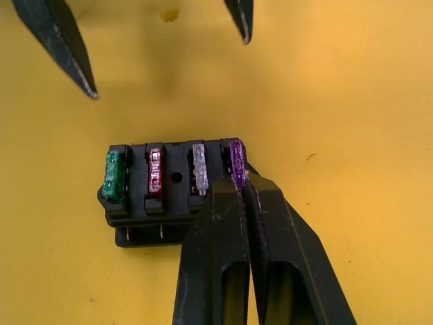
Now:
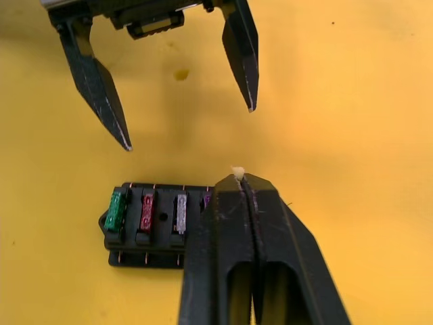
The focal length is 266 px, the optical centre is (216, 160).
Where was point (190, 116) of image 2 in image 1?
[183, 62]
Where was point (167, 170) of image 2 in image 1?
[160, 126]
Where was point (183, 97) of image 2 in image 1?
[172, 41]
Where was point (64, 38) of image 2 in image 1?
out of view
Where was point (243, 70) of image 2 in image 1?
out of view
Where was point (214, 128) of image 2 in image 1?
[212, 73]
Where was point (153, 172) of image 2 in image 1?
[143, 129]
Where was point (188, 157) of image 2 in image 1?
[183, 108]
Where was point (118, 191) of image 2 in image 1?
moved
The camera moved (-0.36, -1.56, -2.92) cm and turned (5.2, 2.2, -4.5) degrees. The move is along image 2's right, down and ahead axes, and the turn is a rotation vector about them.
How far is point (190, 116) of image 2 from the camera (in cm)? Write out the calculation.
Match in image 1: (183, 62)
Lens distortion: small
With the camera's turn undone = (183, 62) rotated by (-5.2, -2.2, 4.5) degrees = (180, 86)
Disparity in y = 86 - 116 = -30 px
Pixels from centre = 86 - 160 = -74 px
Depth = (focal length * move down - pixels from centre * move ahead) / disparity = (266 * (-1.56) - (-74) * (-2.92)) / (-30) = (-414.96 - 216.08) / (-30) = -631.04 / (-30) = 21.0 cm
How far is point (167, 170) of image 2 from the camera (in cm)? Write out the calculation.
Match in image 1: (160, 126)
Lens distortion: small
With the camera's turn undone = (160, 126) rotated by (-5.2, -2.2, 4.5) degrees = (152, 145)
Disparity in y = 145 - 170 = -25 px
Pixels from centre = 145 - 160 = -15 px
Depth = (focal length * move down - pixels from centre * move ahead) / disparity = (266 * (-1.56) - (-15) * (-2.92)) / (-25) = (-414.96 - 43.8) / (-25) = -458.76 / (-25) = 18.4 cm
